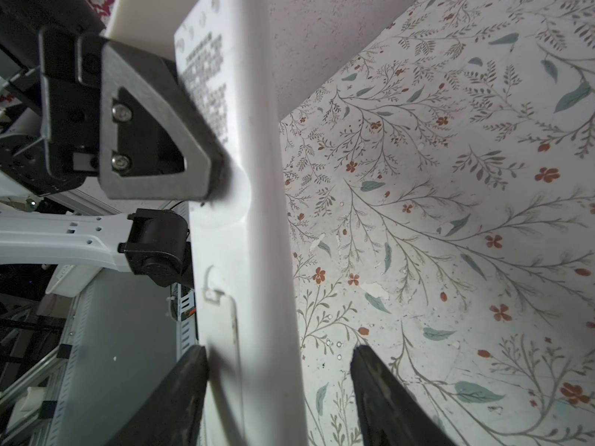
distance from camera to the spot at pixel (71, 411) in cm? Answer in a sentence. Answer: The spot at pixel (71, 411) sits about 46.9 cm away.
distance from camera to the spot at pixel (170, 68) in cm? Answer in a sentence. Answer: The spot at pixel (170, 68) sits about 10.8 cm away.
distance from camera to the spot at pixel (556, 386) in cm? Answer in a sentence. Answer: The spot at pixel (556, 386) sits about 19.7 cm away.
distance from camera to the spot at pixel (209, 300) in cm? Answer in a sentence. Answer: The spot at pixel (209, 300) sits about 9.6 cm away.
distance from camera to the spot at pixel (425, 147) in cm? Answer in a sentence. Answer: The spot at pixel (425, 147) sits about 33.7 cm away.
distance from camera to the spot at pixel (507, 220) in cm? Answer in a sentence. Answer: The spot at pixel (507, 220) sits about 25.7 cm away.
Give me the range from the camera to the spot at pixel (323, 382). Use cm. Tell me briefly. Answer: Somewhere near 27.3 cm.
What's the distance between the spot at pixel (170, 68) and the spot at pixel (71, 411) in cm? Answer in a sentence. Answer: That's roughly 67.3 cm.
